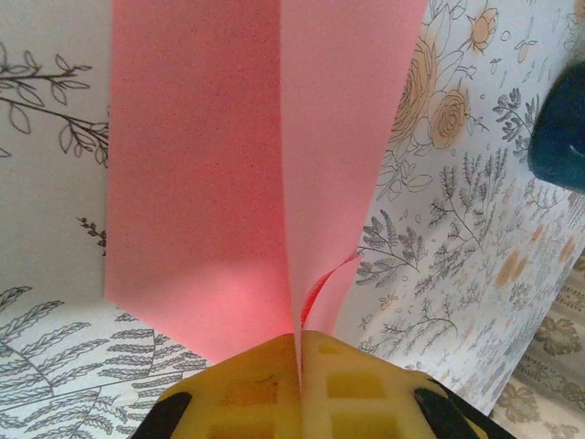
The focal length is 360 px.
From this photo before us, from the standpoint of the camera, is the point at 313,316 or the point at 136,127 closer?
the point at 136,127

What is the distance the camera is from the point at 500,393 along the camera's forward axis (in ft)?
1.972

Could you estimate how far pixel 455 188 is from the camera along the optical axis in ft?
0.631

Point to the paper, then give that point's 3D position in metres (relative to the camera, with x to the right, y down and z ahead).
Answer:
[202,183], at (-0.024, -0.010, 0.093)

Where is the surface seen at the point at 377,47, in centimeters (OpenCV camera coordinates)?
(2.7, -5.7, 11.6)

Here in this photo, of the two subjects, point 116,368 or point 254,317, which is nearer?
point 116,368

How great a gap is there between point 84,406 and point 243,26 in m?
0.110

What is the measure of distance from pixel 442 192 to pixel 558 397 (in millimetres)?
620

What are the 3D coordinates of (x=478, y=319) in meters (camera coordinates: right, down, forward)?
(0.169, 0.092, 0.326)

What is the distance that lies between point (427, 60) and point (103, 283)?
134 millimetres

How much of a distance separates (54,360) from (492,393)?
24.80 inches

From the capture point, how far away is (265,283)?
11.9 cm

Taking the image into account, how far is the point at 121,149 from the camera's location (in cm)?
7.9

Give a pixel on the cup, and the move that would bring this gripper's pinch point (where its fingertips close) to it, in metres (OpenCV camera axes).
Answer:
[562,128], offset (0.164, -0.091, 0.126)

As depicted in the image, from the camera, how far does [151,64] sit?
7.6cm

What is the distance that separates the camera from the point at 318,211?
129 mm

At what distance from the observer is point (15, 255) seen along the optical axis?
0.075 meters

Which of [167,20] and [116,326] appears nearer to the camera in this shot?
[167,20]

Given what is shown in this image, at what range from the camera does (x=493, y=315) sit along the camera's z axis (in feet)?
1.164
